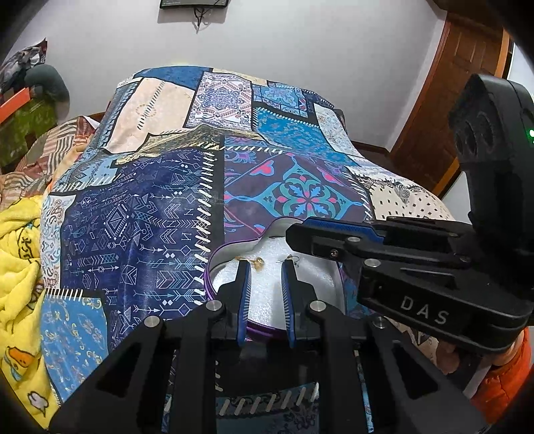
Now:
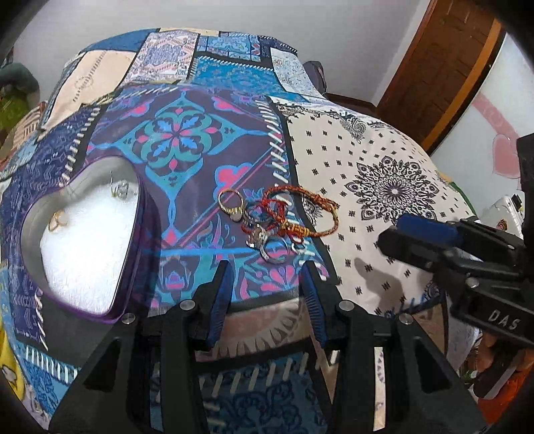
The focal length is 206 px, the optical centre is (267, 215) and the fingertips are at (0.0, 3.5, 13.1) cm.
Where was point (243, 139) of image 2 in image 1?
[351, 208]
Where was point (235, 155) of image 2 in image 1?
[348, 220]
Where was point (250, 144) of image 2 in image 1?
[355, 212]
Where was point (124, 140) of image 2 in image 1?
[264, 197]
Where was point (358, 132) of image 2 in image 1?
[404, 197]
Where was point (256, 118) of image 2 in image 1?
[352, 190]
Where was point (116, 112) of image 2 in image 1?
[239, 164]
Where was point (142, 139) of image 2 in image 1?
[281, 199]
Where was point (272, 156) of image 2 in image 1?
[367, 222]
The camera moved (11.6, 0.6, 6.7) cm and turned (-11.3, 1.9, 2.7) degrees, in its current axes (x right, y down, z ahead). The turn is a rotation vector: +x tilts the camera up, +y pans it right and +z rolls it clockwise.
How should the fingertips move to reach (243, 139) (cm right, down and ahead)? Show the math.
In image 1: (351, 208)
Lens distortion: too large to triangulate
Depth by eye ≈ 17.0 cm
Right of the camera ≈ -2.1 cm
Down from the camera ≈ -6.6 cm
From the fingertips = (right, down, depth) − fingertips = (-2.1, -6.6, 17.0) − (0.0, 3.5, 13.1) = (-2.1, -10.1, 3.9) cm
If I closed now, would that point be between the fingertips? no
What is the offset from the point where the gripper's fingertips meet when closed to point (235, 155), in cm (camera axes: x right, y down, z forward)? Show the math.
In image 1: (348, 220)
Lens distortion: too large to triangulate
Depth by eye ≈ 16.4 cm
Right of the camera ≈ -2.7 cm
Down from the camera ≈ -5.0 cm
From the fingertips = (right, down, depth) − fingertips = (-2.7, -5.0, 16.4) − (0.0, 3.5, 13.1) = (-2.7, -8.5, 3.3) cm
If I closed now, would that point be between the fingertips? no
